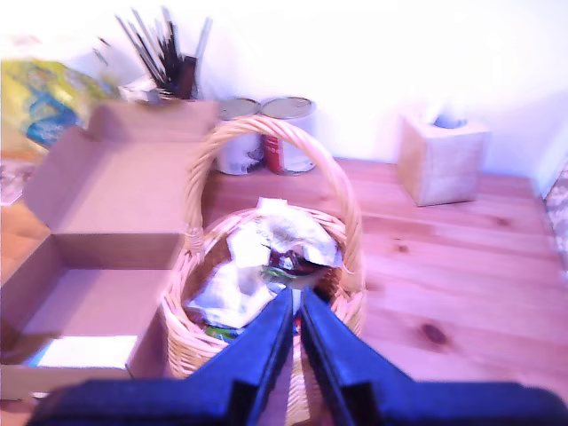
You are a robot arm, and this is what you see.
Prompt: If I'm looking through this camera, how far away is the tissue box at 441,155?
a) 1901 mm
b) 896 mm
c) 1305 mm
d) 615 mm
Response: d

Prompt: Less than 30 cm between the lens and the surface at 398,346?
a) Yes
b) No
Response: b

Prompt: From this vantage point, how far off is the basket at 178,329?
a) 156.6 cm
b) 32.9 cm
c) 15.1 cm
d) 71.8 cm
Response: b

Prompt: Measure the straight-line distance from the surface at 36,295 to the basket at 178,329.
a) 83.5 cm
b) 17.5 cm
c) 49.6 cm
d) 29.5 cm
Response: d

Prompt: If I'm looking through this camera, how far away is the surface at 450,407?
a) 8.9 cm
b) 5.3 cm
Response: b

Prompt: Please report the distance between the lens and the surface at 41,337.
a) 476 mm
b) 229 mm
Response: a

